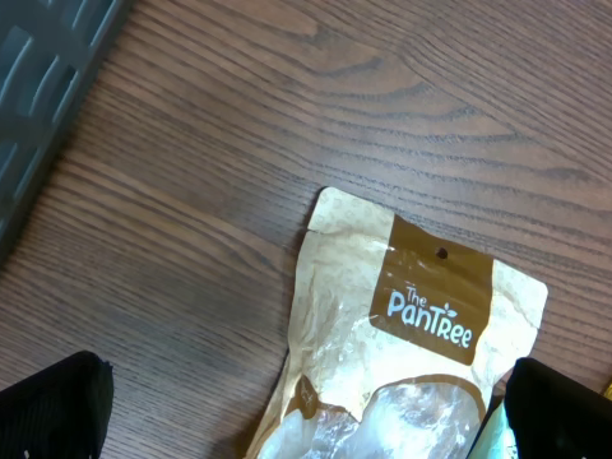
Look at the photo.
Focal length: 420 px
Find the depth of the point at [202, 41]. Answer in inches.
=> approximately 8.8 in
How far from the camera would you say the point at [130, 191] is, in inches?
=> approximately 8.9 in
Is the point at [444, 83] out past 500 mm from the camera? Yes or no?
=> no
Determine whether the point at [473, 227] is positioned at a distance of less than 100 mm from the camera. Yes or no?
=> no
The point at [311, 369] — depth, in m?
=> approximately 0.209 m
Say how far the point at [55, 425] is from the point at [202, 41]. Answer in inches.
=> approximately 7.9 in
